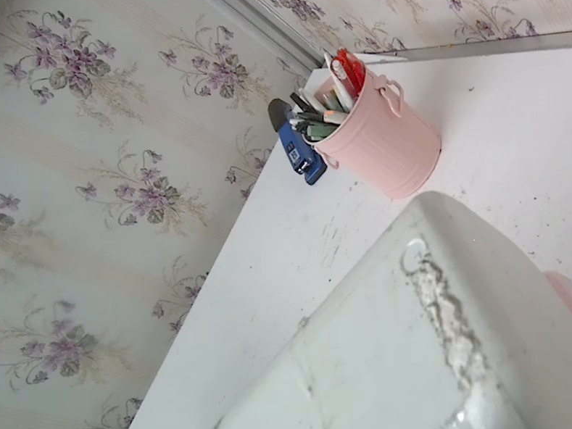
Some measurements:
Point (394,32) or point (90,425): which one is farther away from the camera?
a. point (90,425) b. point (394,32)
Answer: a.
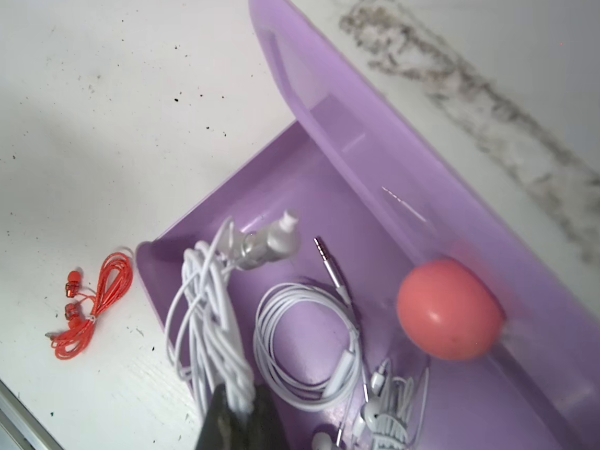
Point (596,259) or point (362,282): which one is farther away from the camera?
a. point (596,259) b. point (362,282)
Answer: b.
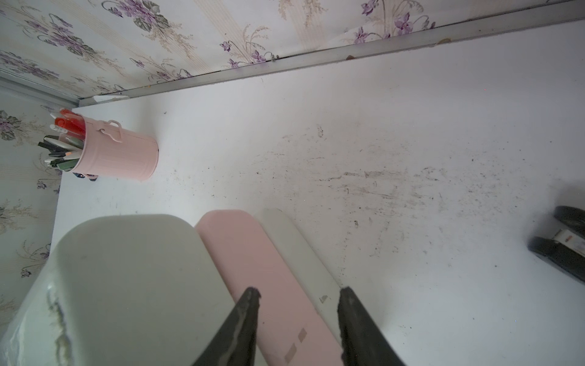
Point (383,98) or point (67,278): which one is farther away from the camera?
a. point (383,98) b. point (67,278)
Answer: a.
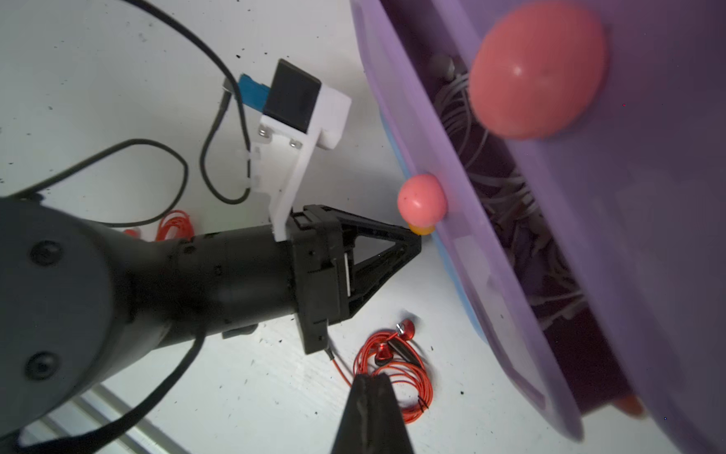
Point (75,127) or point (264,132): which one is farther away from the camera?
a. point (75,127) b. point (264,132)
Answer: a.
